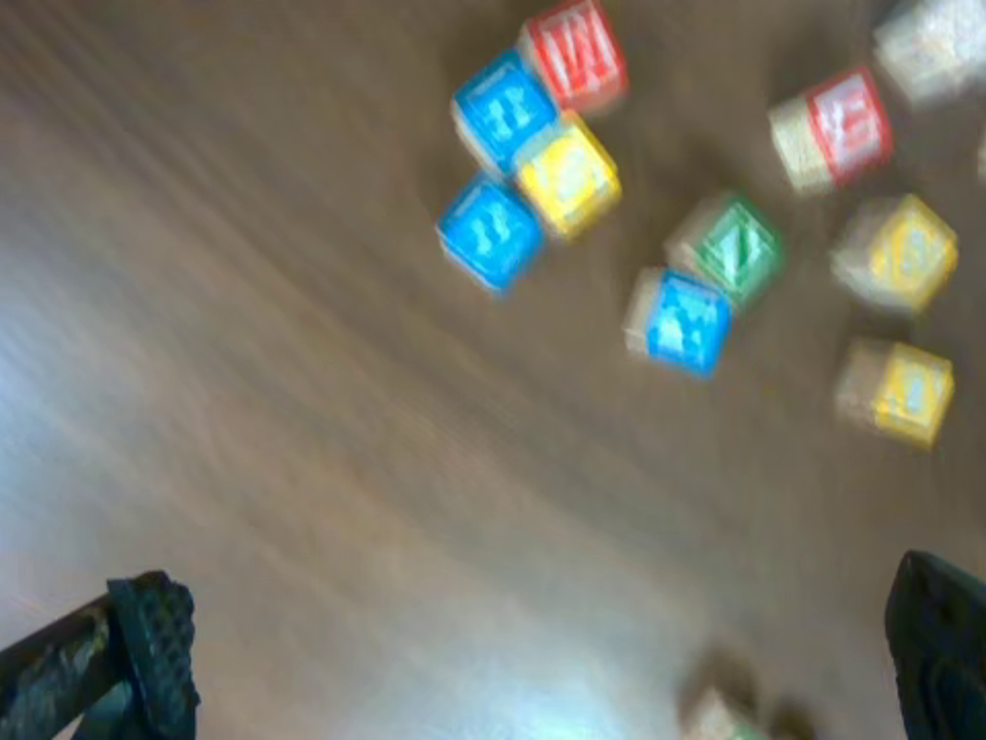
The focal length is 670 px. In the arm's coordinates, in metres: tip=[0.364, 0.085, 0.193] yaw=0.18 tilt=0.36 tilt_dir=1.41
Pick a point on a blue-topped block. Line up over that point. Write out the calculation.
Blue-topped block: at (506, 109)
Spot straight below the gripper: (460, 392)
Offset right in the image: about 0.016 m
Offset up in the image: about 0.114 m
Image right, in the arm's axes = (cos(yaw), sin(yaw)) = (cos(0.18), sin(0.18)) = (0.984, 0.179)
Image up, in the arm's axes = (-sin(yaw), cos(yaw)) = (-0.179, 0.984)
Move = offset right * image right + offset up * image up = 0.016 * (0.984, 0.179) + 0.114 * (-0.179, 0.984) = (-0.005, 0.115) m
New position = tip + move = (0.364, 0.085) + (-0.005, 0.115) = (0.359, 0.200) m
Distance to move = sqrt((-0.005)^2 + 0.115^2) = 0.115 m
Lined up before moving (within 0.02 m)? 0.115 >= 0.02, so no
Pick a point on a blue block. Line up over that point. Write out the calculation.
Blue block: at (689, 325)
Spot straight below the gripper: (460, 392)
Offset right in the image: about 0.092 m
Offset up in the image: about 0.031 m
Image right, in the arm's axes = (cos(yaw), sin(yaw)) = (cos(0.18), sin(0.18)) = (0.984, 0.179)
Image up, in the arm's axes = (-sin(yaw), cos(yaw)) = (-0.179, 0.984)
Move = offset right * image right + offset up * image up = 0.092 * (0.984, 0.179) + 0.031 * (-0.179, 0.984) = (0.085, 0.047) m
New position = tip + move = (0.364, 0.085) + (0.085, 0.047) = (0.449, 0.132) m
Distance to move = sqrt(0.085^2 + 0.047^2) = 0.097 m
Lined up before moving (within 0.02 m)? 0.097 >= 0.02, so no
